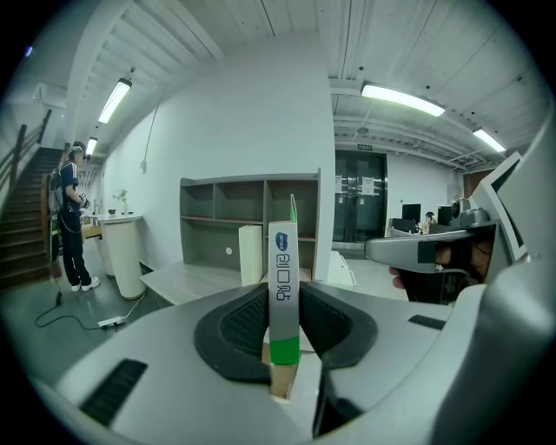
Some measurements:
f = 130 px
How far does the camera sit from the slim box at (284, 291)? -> About 97 millimeters.
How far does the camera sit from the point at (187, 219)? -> About 801 millimeters.
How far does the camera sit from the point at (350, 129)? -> About 2278 millimeters.
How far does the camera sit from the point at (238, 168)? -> About 758 millimeters.
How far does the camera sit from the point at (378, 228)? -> About 3237 millimeters.
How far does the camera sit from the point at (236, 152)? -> About 750 millimeters.
